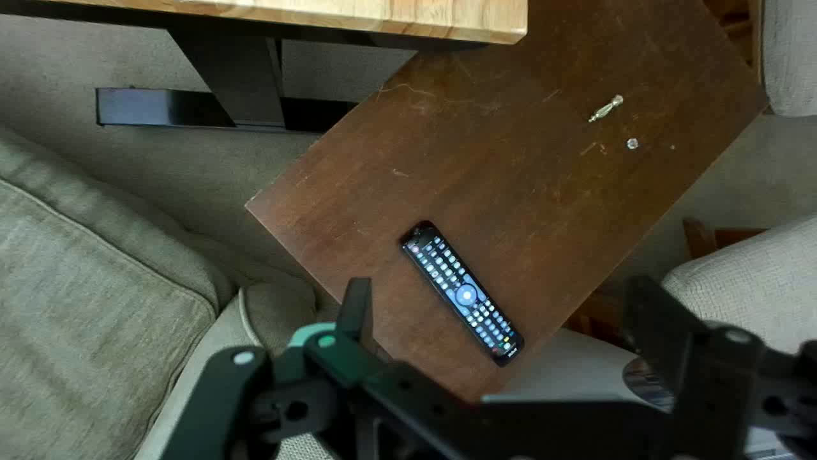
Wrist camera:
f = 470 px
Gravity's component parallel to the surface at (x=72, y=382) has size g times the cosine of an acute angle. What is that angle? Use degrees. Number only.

86

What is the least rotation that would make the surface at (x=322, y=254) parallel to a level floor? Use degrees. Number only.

0

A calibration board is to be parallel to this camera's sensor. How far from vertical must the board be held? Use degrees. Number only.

78

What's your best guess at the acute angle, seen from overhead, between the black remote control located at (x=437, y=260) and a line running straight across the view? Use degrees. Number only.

50

